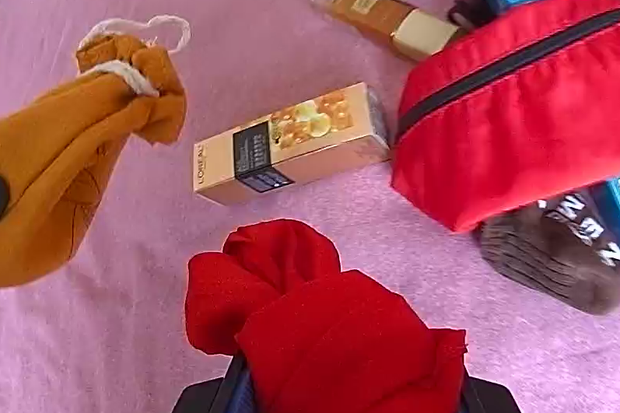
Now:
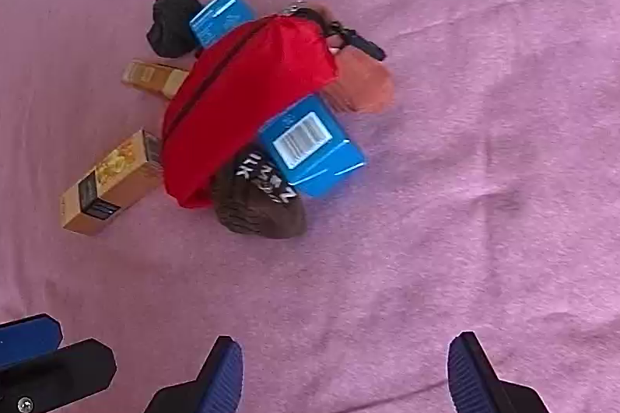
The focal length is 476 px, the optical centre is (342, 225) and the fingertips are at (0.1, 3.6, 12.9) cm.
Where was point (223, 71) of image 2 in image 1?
[558, 51]
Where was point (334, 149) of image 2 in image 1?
out of view
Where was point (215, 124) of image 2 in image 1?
[539, 126]
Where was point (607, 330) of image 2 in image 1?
out of view
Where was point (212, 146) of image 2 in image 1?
[529, 157]
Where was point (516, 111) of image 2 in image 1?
out of view
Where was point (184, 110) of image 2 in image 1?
[466, 84]
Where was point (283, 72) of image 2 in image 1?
out of view
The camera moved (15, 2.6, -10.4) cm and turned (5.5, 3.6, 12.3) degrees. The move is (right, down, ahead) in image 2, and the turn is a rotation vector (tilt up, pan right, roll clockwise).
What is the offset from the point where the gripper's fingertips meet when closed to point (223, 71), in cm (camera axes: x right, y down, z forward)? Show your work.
Same point in image 1: (558, 51)
Lens distortion: too large to triangulate
Depth ≈ 30.1 cm
Right of the camera ≈ -8.0 cm
Down from the camera ≈ -10.3 cm
From the fingertips = (right, down, depth) - fingertips = (-8.0, -10.3, 30.1) - (0.1, 3.6, 12.9) = (-8.1, -13.9, 17.2) cm
Between the fingers? no
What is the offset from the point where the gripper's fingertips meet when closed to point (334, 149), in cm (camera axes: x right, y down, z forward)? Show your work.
Same point in image 1: out of view, so can't triangulate
Depth ≈ 28.5 cm
Right of the camera = (x - centre x) * depth / focal length = (334 - 342) * 28.5 / 476 = -0.5 cm
Down from the camera = (y - centre y) * depth / focal length = (149 - 225) * 28.5 / 476 = -4.6 cm
From the fingertips = (right, down, depth) - fingertips = (-0.5, -4.6, 28.5) - (0.1, 3.6, 12.9) = (-0.6, -8.2, 15.6) cm
Between the fingers? no
